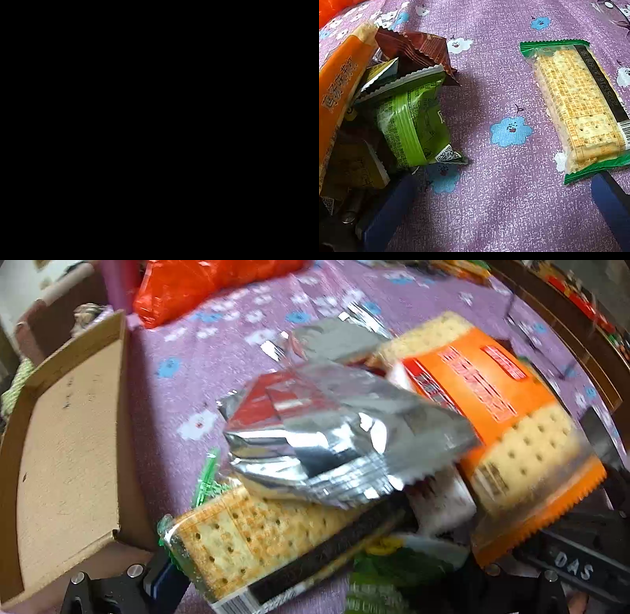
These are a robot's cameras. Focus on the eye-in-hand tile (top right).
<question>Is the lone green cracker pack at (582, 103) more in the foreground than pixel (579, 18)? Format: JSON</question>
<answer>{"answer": true}</answer>
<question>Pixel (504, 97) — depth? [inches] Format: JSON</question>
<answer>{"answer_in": 6}</answer>
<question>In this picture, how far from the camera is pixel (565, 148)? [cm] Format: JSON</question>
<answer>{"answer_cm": 11}</answer>
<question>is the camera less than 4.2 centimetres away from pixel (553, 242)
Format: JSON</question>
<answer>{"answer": false}</answer>
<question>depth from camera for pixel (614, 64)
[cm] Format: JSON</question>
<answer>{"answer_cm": 14}</answer>
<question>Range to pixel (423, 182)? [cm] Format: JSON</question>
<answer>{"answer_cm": 12}</answer>
